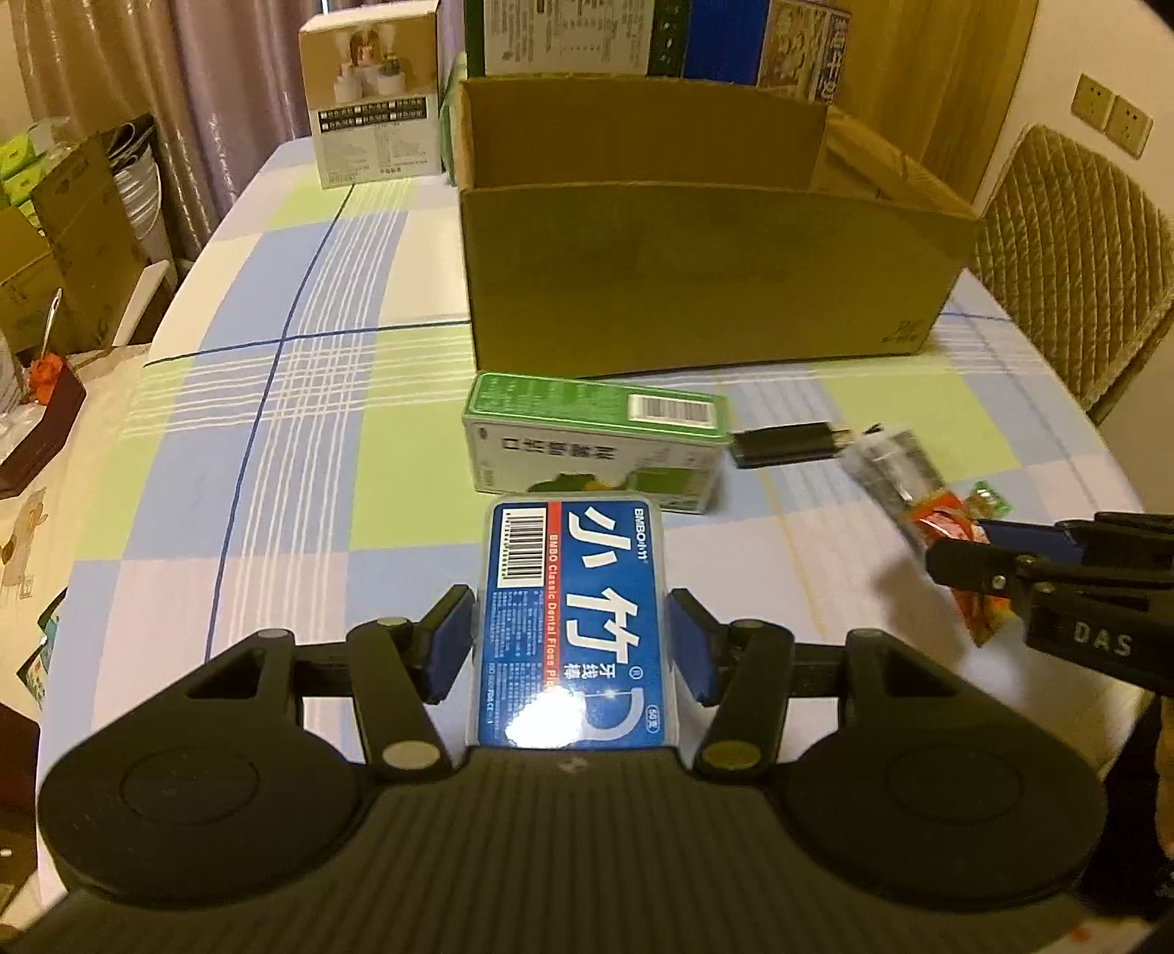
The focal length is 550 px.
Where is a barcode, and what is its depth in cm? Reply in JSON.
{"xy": [523, 528], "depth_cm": 15.8}
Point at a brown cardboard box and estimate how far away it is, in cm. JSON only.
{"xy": [642, 223], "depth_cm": 24.0}
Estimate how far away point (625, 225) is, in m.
0.240
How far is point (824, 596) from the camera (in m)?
0.243
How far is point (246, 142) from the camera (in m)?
1.148
